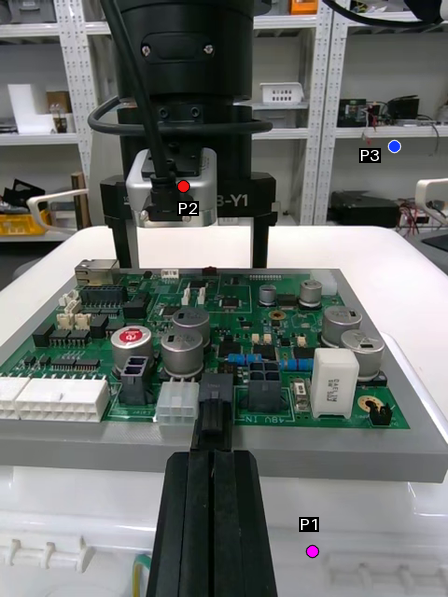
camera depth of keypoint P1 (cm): 15.0
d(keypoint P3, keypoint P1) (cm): 303.4
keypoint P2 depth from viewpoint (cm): 16.1
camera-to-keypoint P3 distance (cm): 265.0
